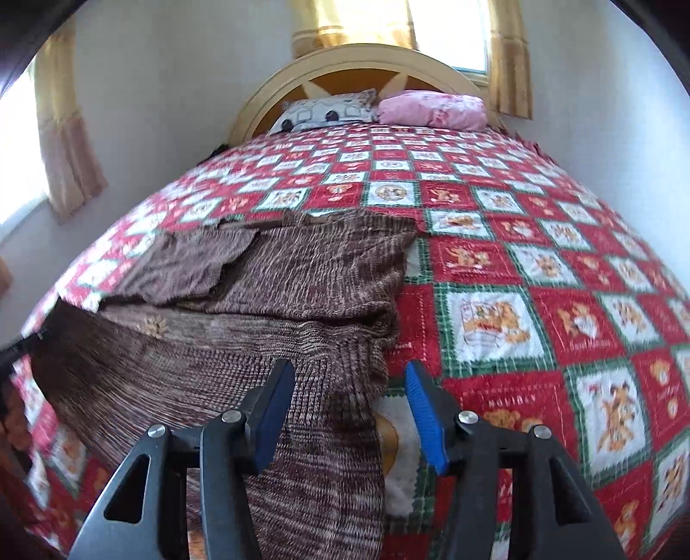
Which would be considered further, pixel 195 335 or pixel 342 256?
pixel 342 256

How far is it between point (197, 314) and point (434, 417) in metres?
0.24

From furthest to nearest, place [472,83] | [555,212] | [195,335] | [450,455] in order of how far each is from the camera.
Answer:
1. [472,83]
2. [555,212]
3. [195,335]
4. [450,455]

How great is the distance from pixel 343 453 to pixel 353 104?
1.53m

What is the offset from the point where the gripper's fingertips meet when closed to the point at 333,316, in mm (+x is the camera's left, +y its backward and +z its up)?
(13, -69, 21)

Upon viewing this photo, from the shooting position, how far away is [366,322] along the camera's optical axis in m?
0.19

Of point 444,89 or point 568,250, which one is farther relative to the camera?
point 444,89

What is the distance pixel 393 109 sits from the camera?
1.07 meters

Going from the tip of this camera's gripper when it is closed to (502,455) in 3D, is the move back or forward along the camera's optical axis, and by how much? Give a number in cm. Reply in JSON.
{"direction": "back", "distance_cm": 6.9}

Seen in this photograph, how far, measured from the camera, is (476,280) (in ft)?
0.76

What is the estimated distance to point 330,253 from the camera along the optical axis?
0.27m

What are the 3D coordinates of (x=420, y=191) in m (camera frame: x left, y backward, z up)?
(-0.123, -0.419, 0.179)

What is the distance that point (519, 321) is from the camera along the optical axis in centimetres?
18.5

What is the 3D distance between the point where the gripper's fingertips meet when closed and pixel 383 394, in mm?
35

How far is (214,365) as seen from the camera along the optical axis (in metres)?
0.18

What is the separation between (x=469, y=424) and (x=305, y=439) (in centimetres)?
9.5

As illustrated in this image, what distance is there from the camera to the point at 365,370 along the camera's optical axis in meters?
0.15

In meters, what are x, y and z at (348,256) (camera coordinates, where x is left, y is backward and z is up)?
(0.000, -0.262, 0.039)

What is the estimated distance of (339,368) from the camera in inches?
6.17

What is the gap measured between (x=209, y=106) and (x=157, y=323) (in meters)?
2.03

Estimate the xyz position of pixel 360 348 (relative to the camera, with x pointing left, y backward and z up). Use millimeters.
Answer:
(-7, -163, -33)

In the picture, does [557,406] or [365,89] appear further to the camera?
[365,89]

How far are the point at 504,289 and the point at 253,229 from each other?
1.001 ft

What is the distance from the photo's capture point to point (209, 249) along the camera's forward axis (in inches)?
12.59

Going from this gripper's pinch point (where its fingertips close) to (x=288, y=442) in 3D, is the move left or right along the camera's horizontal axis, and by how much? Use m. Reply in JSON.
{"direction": "left", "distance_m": 0.035}

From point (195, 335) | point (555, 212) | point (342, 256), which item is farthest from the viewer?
point (555, 212)

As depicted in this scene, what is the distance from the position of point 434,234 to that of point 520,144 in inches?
44.20
